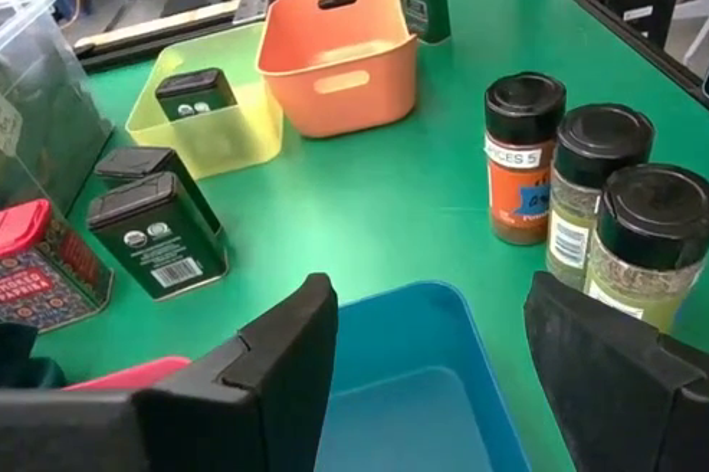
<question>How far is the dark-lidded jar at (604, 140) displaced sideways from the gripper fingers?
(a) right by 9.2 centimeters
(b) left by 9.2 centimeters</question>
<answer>a</answer>
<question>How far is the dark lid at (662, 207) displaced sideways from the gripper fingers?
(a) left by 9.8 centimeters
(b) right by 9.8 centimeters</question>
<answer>b</answer>
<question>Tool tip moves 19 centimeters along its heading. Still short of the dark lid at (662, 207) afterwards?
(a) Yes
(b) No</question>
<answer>b</answer>
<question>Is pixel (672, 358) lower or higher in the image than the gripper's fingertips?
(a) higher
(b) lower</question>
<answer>b</answer>
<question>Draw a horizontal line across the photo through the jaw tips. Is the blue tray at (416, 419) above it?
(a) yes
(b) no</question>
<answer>b</answer>
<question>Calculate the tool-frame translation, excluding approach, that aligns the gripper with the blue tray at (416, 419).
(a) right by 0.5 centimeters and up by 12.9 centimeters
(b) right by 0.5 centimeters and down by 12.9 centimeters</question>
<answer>b</answer>
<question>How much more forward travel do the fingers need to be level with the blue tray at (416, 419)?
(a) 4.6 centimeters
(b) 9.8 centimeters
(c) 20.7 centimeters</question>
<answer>b</answer>
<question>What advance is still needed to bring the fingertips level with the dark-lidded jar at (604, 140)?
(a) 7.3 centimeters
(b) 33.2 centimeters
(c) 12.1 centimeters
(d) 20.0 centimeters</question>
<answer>c</answer>
